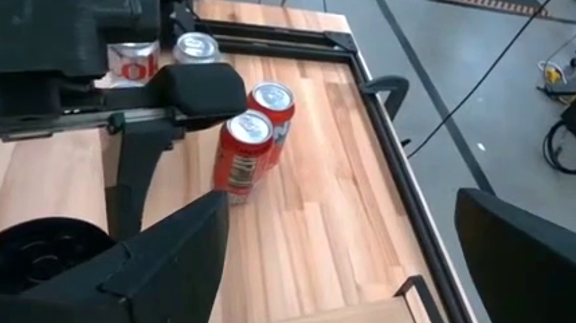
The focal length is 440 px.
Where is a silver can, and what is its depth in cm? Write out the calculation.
Position in the image: (195, 51)
Edges: (175, 48), (218, 48)
Size in pixels = 218 − 175 = 43 px
Actual size ≈ 5.7 cm
Distance from the camera = focal length × actual size ÷ size in pixels = 440 × 5.7 ÷ 43 = 58.3 cm
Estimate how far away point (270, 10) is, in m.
0.931
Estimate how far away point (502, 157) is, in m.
2.164
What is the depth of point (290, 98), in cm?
56.4
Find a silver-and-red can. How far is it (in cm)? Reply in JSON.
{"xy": [132, 58], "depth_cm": 56.4}
